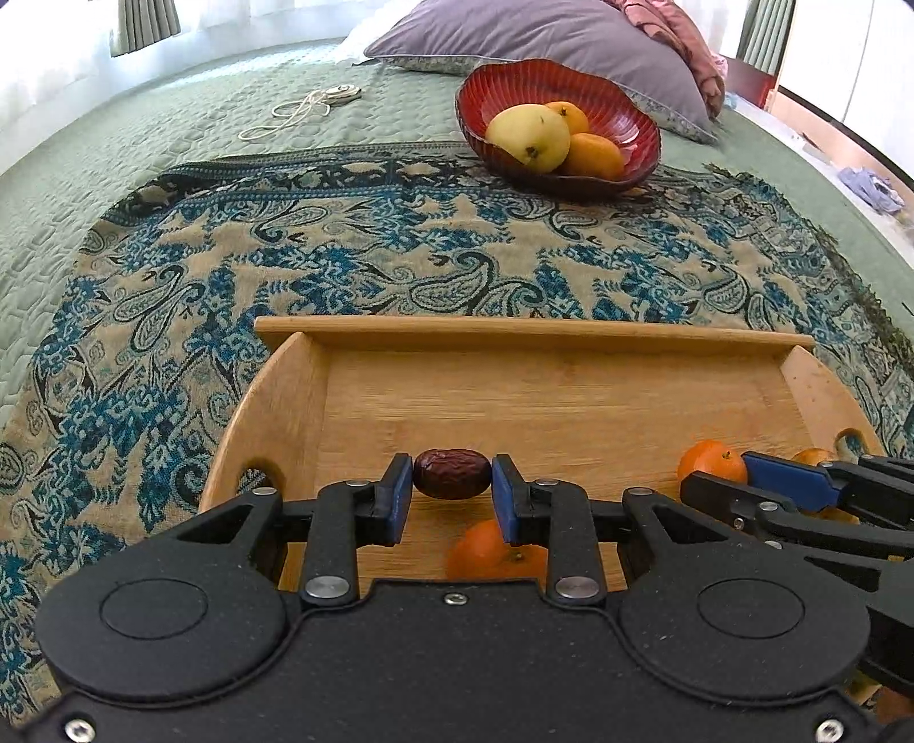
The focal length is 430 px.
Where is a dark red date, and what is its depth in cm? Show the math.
Position in the image: (451, 482)
Edge pixels: (452, 449), (452, 500)
Span in pixels = 500 - 449 = 51 px
True span ≈ 1.9 cm
Distance from the camera = focal length × true span / span in pixels = 430 × 1.9 / 51 = 16.0 cm
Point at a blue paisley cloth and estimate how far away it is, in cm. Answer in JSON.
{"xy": [399, 251], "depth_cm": 28.9}
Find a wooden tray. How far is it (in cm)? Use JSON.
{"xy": [537, 338], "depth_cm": 22.0}
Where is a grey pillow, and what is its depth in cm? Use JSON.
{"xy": [548, 31], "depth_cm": 59.1}
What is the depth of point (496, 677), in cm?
4.2
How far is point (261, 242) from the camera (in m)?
0.29
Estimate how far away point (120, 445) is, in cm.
17.8
